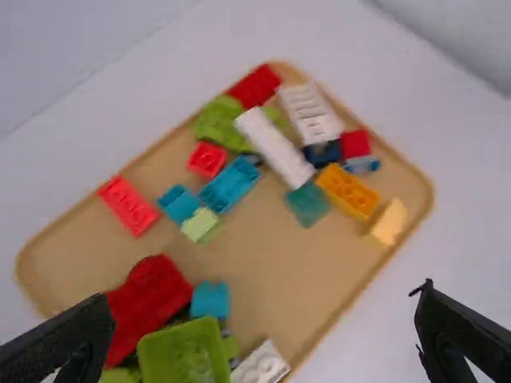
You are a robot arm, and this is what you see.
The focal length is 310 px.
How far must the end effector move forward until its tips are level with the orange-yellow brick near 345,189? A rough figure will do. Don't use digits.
twenty-two centimetres
